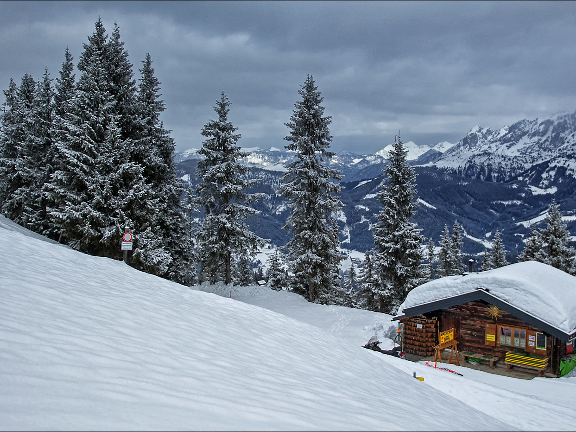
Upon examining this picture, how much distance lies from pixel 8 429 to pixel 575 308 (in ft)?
59.7

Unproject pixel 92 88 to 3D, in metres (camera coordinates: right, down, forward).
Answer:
(-9.05, -5.95, 20.92)

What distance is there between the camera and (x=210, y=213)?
89.9 ft

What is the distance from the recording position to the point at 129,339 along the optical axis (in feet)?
18.3

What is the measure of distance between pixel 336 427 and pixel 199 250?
28539 millimetres

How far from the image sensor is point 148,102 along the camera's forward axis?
82.7 ft

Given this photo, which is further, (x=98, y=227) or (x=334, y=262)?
(x=334, y=262)

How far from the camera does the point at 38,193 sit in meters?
25.5

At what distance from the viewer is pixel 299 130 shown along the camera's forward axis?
2771cm

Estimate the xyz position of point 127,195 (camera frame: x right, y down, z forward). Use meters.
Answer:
(-7.43, -0.96, 20.73)

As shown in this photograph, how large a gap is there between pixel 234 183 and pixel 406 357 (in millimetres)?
14582

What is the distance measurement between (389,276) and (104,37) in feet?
71.1

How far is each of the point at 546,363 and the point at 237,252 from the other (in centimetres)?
1773

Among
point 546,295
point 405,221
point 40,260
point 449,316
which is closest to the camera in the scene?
point 40,260

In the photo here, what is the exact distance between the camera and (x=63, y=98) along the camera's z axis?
2720 cm

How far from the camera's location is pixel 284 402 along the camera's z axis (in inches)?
184

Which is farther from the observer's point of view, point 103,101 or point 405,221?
point 405,221

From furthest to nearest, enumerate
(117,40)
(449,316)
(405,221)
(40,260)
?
1. (405,221)
2. (117,40)
3. (449,316)
4. (40,260)

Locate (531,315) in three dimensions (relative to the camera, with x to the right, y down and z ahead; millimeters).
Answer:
(8965, 3670, 15149)

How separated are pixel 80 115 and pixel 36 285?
16.8 meters

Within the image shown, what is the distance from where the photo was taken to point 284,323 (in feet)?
31.6

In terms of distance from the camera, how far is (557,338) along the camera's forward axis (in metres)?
14.6

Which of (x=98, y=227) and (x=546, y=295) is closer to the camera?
(x=546, y=295)
